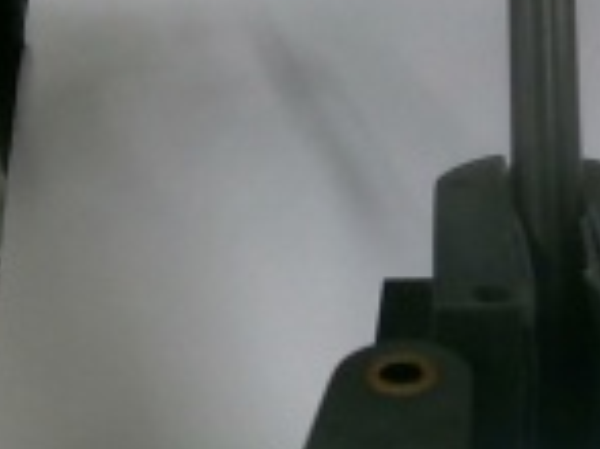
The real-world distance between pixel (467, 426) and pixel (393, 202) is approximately 8.2 inches.
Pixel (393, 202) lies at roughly 10.5 inches from the camera.
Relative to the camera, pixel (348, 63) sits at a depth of 13.1 inches.
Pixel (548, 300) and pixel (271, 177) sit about 8.4 inches from each other.
